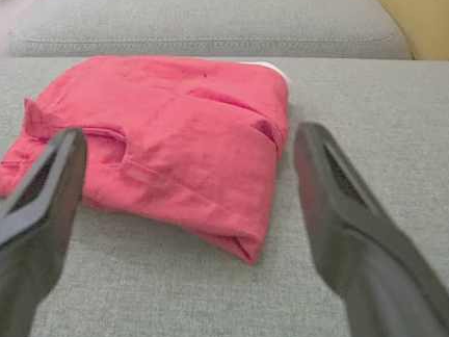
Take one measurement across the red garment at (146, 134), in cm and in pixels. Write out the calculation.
Actual span ≈ 14.8 cm
Endpoints: (26, 102), (274, 169)
Span in pixels = √((274 - 26)² + (169 - 102)²) = 257 px
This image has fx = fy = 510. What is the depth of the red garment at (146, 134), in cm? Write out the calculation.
Depth = focal length · actual span / span in pixels = 510 · 14.8 / 257 = 29.4 cm
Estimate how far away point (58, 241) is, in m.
0.089
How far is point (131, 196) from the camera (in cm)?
24.2
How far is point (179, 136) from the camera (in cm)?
26.2
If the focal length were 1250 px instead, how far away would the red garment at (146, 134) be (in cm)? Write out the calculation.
Depth = focal length · actual span / span in pixels = 1250 · 14.8 / 257 = 72.0 cm
